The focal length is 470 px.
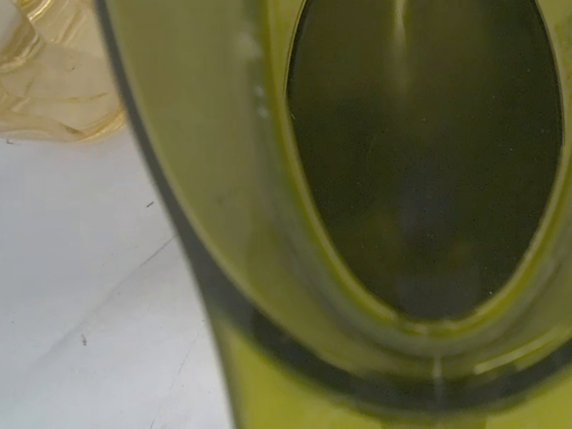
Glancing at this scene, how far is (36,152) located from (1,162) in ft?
0.044

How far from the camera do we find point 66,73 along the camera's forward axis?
157mm

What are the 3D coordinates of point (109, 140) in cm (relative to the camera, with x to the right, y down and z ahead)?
(-6.3, -2.7, 20.3)

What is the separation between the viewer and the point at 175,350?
0.639 ft

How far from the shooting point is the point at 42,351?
0.678 ft

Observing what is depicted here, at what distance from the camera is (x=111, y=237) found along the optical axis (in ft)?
0.662

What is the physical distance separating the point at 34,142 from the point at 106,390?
9.1 centimetres

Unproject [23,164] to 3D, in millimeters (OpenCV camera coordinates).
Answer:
(-94, -19, 211)

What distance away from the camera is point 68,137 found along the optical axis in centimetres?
19.4

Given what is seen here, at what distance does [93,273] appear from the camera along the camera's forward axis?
20.3 centimetres

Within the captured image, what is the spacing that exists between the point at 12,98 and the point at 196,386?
0.106 m

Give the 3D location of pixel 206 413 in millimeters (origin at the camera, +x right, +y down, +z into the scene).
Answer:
(-25, 68, 191)

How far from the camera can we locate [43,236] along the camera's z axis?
0.682ft

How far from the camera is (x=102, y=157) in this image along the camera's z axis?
0.667 feet

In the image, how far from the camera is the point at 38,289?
208 millimetres
